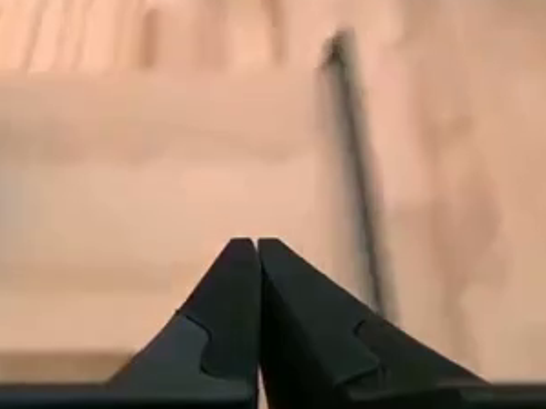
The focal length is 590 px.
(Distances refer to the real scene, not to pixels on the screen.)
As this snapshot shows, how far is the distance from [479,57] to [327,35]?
15.8 centimetres

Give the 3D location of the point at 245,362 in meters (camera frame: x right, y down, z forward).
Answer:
(-0.003, 0.017, 0.065)

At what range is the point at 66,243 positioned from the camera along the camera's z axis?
0.34 m

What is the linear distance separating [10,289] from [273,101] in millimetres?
206

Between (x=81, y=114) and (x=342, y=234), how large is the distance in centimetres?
18.8

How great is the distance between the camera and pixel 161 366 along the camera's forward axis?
63 mm

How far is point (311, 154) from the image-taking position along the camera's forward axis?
1.266 ft

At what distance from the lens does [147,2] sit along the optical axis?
0.63 meters

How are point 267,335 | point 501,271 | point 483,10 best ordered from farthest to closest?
1. point 483,10
2. point 501,271
3. point 267,335

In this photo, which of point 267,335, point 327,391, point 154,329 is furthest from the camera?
point 154,329

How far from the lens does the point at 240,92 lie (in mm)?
402

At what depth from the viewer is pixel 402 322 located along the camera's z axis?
497mm

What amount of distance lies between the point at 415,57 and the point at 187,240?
38.1 cm

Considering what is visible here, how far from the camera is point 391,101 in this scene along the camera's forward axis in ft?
1.96

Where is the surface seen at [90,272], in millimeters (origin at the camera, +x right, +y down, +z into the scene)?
(-107, 40, 337)

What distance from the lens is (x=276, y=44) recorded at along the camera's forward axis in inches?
24.32

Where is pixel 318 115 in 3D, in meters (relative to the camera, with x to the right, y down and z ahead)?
(0.029, -0.060, 0.399)

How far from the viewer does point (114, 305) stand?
33.0 cm

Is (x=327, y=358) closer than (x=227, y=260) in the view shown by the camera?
Yes

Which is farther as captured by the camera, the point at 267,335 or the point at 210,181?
the point at 210,181

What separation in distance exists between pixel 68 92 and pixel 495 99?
0.42m

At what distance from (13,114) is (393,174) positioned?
0.34m
